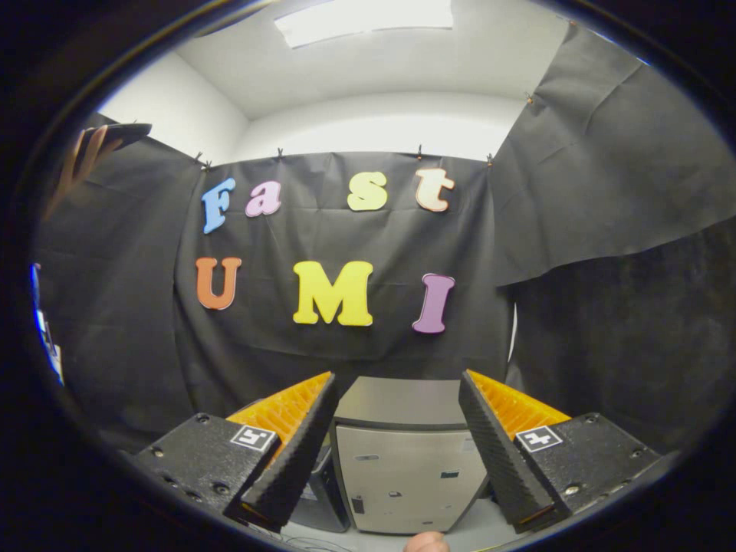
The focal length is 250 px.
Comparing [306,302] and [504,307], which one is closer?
[504,307]

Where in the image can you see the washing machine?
(405, 475)

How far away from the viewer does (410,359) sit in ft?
3.418

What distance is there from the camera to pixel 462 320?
100.6 centimetres

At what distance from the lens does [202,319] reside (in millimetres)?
1153

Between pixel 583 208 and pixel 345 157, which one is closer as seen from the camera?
pixel 583 208

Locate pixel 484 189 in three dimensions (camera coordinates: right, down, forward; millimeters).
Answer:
(566, -501, 1058)

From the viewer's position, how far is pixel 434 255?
1.057 m

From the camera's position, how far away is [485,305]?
0.957 metres

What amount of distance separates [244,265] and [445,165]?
118.9 cm

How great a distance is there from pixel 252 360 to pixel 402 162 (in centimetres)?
139.8

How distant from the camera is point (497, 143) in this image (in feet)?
3.871

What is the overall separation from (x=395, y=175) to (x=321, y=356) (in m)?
1.053

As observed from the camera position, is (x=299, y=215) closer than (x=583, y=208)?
No

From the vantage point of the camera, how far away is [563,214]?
1.545 ft

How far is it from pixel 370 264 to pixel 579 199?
0.850 m

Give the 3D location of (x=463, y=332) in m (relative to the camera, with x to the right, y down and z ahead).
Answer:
(0.412, 0.285, 0.998)

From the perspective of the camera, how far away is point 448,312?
103.0 cm
